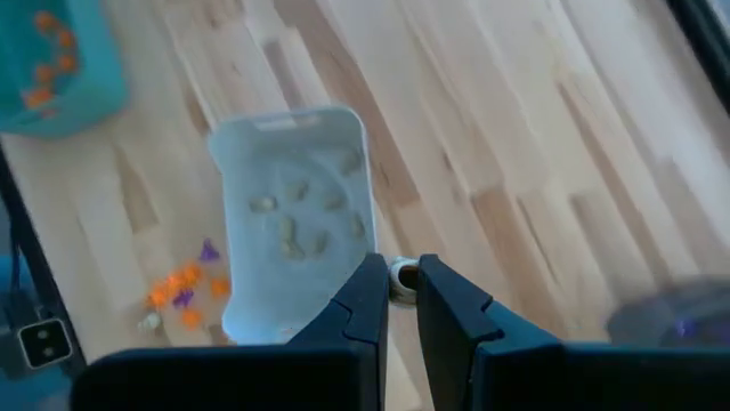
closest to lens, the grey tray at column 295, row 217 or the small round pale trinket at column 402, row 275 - The small round pale trinket.
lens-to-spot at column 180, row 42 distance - 41.2 cm.
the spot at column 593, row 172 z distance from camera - 38.1 cm.
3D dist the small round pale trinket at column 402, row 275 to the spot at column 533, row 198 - 32.5 cm.
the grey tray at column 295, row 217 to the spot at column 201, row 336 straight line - 16.3 cm.
